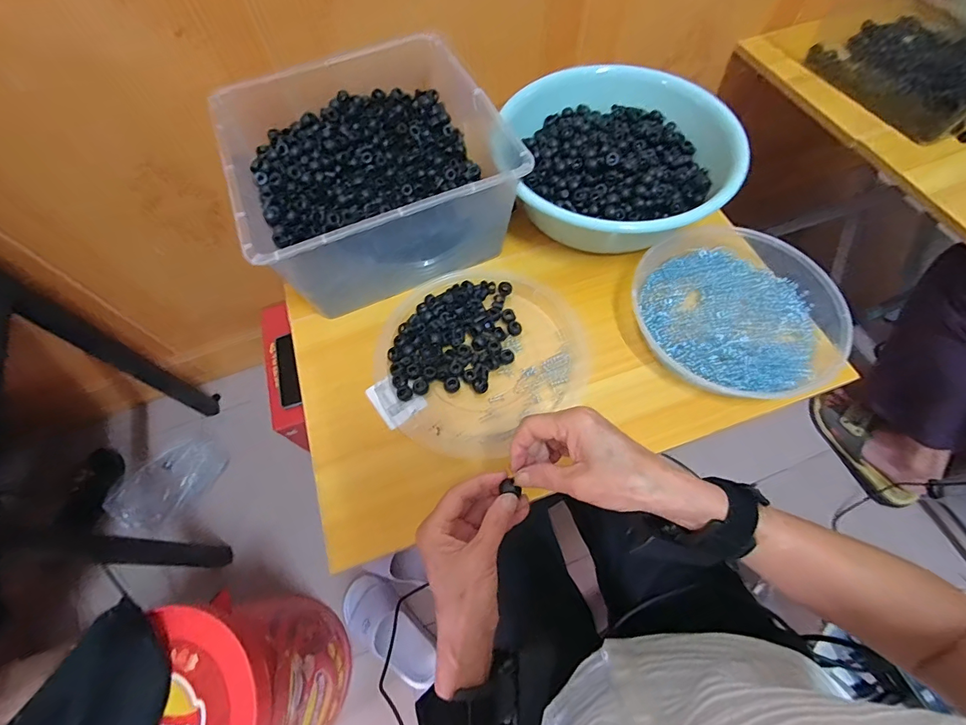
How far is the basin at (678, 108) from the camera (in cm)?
55.4
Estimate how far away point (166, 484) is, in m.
0.915
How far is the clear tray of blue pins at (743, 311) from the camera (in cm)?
49.5
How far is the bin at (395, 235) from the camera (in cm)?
53.2
